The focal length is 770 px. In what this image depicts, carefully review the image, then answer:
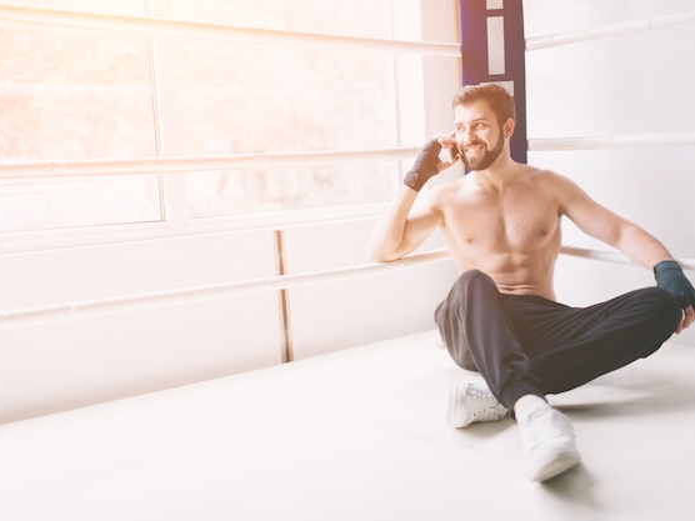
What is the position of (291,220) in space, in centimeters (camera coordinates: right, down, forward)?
(-18, -13, 255)

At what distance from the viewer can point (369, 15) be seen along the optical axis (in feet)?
9.26

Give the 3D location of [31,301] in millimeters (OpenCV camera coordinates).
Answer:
(-804, 105, 1981)

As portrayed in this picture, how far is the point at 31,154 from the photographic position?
2.10 meters

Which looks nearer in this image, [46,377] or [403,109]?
[46,377]

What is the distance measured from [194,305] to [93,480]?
819 mm

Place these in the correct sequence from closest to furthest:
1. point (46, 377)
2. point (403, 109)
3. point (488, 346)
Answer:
point (488, 346)
point (46, 377)
point (403, 109)

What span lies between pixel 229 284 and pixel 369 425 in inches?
18.0

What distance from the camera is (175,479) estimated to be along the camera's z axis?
1436mm

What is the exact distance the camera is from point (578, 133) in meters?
2.52

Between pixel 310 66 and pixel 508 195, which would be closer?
pixel 508 195

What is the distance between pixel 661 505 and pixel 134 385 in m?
1.43

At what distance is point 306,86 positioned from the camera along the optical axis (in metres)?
2.66

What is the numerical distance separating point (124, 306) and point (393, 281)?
1.19m

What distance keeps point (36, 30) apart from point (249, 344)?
105 centimetres

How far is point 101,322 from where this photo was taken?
2.07 m

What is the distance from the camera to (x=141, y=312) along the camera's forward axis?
7.02 feet

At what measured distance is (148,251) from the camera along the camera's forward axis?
2156 millimetres

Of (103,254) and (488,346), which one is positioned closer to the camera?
(488,346)

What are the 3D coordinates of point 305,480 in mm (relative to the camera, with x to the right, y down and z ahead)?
(-75, 392, 1376)

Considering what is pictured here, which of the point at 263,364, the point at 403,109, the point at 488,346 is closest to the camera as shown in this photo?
the point at 488,346

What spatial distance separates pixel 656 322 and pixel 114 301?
1153 mm

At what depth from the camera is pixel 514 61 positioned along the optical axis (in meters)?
2.24
